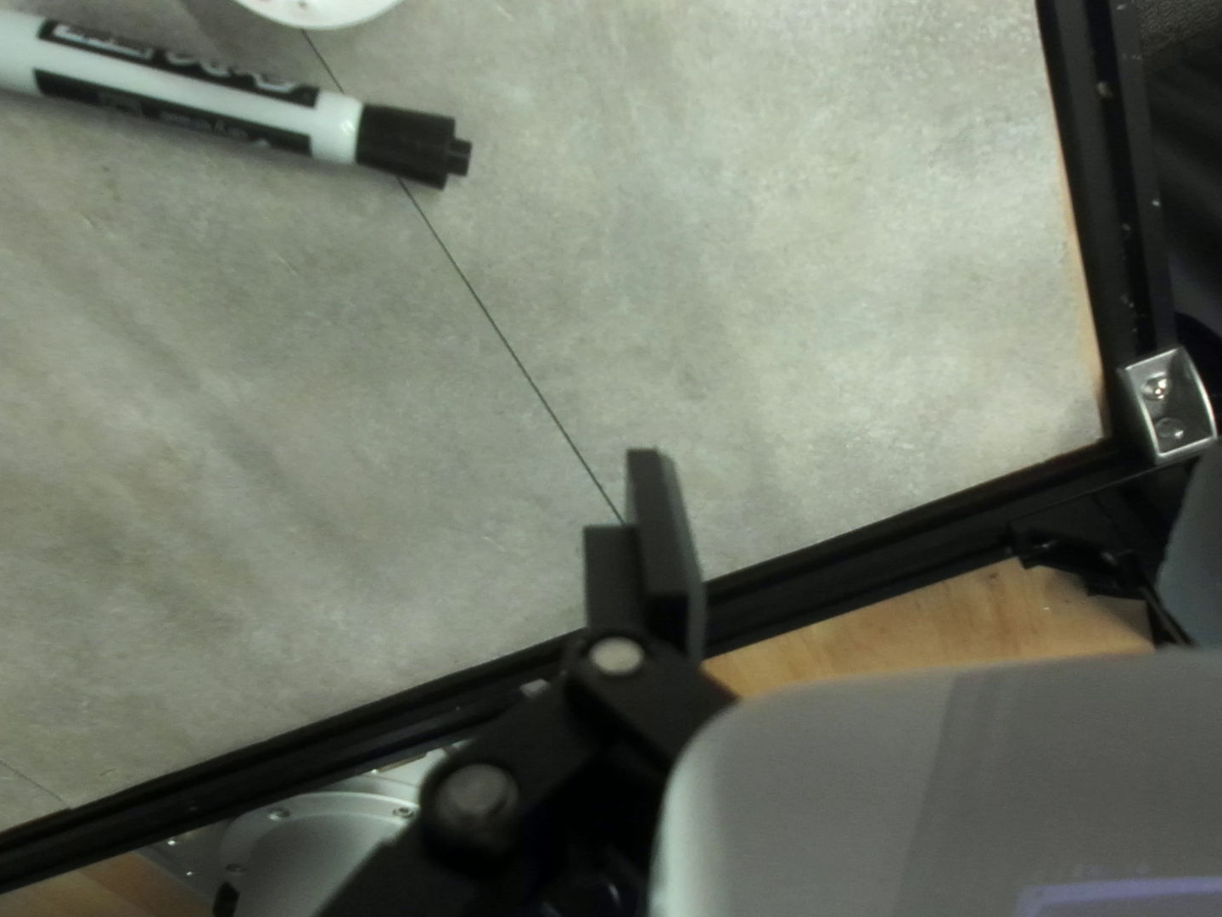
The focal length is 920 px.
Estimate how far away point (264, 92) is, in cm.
21.0
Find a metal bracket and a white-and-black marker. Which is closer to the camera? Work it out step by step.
Metal bracket: pixel (1174, 424), depth ~ 28.4 cm
White-and-black marker: pixel (19, 52), depth ~ 19.9 cm
Comparison: 19.9 < 28.4
Answer: white-and-black marker
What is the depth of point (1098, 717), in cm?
7.7
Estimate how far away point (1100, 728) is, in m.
0.08
